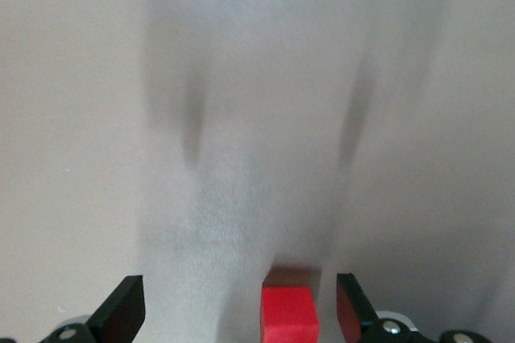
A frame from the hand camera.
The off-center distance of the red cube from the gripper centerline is 27 millimetres to the right.
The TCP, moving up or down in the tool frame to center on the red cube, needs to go 41 millimetres down.
